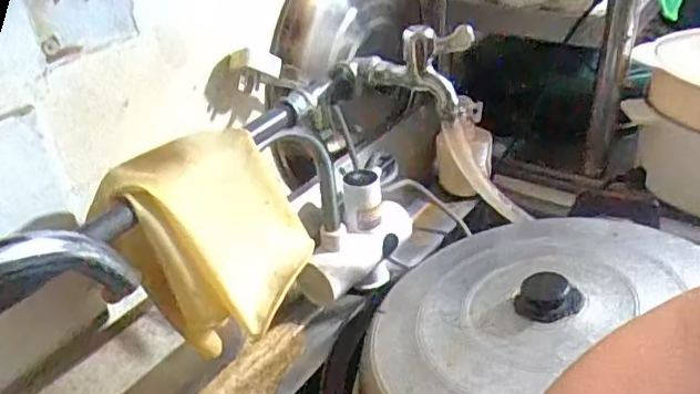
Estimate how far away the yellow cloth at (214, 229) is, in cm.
47.3
